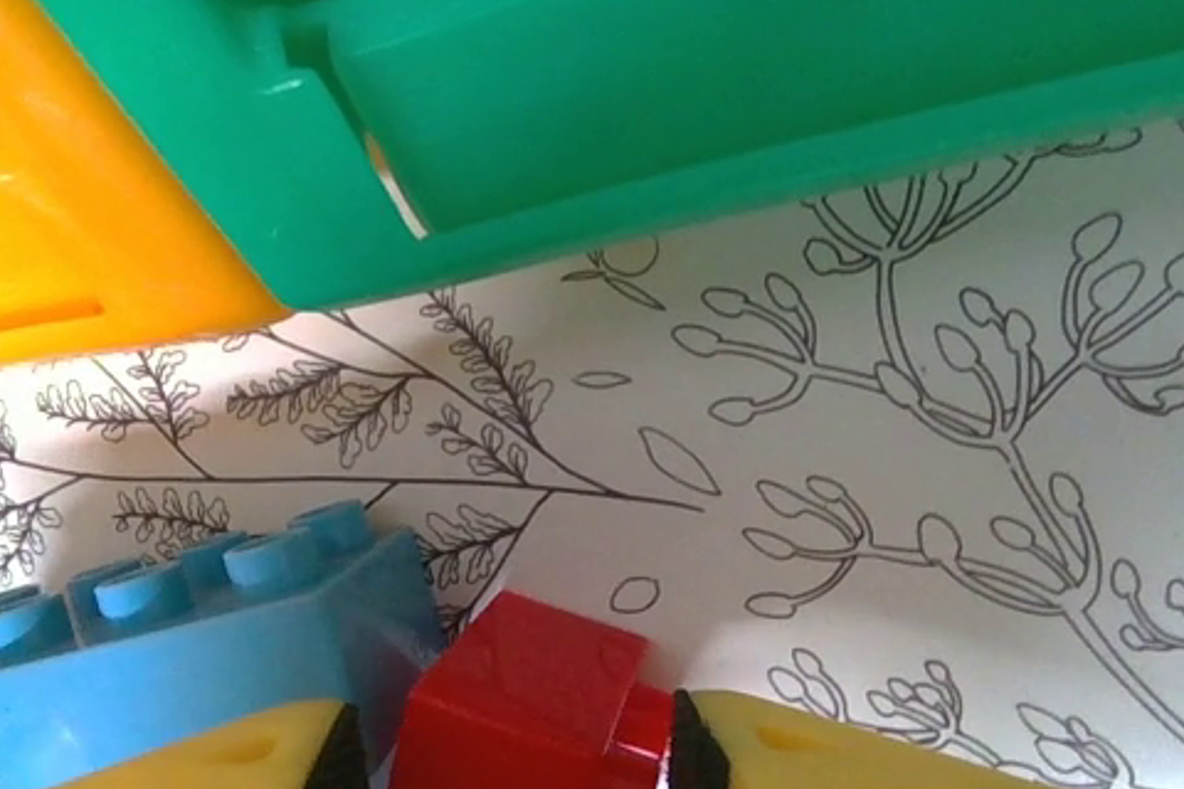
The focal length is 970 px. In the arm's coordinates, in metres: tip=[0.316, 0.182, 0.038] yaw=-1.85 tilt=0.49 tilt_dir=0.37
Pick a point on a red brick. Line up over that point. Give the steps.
Red brick: pixel (504, 755)
Spot straight below the gripper: (517, 738)
Error right in the image ≈ 0.000 m
Error up in the image ≈ 0.001 m
Image right, in the arm's axes = (cos(yaw), sin(yaw)) = (cos(-1.85), sin(-1.85)) = (-0.276, -0.961)
Image up, in the arm's axes = (-sin(yaw), cos(yaw)) = (0.961, -0.276)
Move = error right × image right + error up × image up = 0.000 × (-0.276, -0.961) + 0.001 × (0.961, -0.276) = (0.001, 0.000) m
Target = tip + move = (0.316, 0.182) + (0.001, 0.000) = (0.317, 0.182) m
Length of the move = √(0.001² + 0.000²) = 0.001 m
Lined up before moving (within 0.02 m)? 0.001 < 0.02, so yes
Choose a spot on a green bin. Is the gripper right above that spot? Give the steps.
Green bin: pixel (746, 3)
Spot straight below the gripper: (517, 738)
Error right in the image ≈ 0.023 m
Error up in the image ≈ 0.063 m
Image right, in the arm's axes = (cos(yaw), sin(yaw)) = (cos(-1.85), sin(-1.85)) = (-0.276, -0.961)
Image up, in the arm's axes = (-sin(yaw), cos(yaw)) = (0.961, -0.276)
Move = error right × image right + error up × image up = 0.023 × (-0.276, -0.961) + 0.063 × (0.961, -0.276) = (0.054, -0.039) m
Target = tip + move = (0.316, 0.182) + (0.054, -0.039) = (0.370, 0.143) m
Length of the move = √(0.054² + (-0.039)²) = 0.067 m
Lined up (within 0.02 m)? 0.067 ≥ 0.02, so no
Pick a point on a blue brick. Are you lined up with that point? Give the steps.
Blue brick: pixel (82, 681)
Spot straight below the gripper: (517, 738)
Error right in the image ≈ -0.047 m
Error up in the image ≈ 0.003 m
Image right, in the arm's axes = (cos(yaw), sin(yaw)) = (cos(-1.85), sin(-1.85)) = (-0.276, -0.961)
Image up, in the arm's axes = (-sin(yaw), cos(yaw)) = (0.961, -0.276)
Move = error right × image right + error up × image up = -0.047 × (-0.276, -0.961) + 0.003 × (0.961, -0.276) = (0.016, 0.044) m
Target = tip + move = (0.316, 0.182) + (0.016, 0.044) = (0.332, 0.226) m
Length of the move = √(0.016² + 0.044²) = 0.047 m
Lined up (within 0.02 m)? 0.047 ≥ 0.02, so no
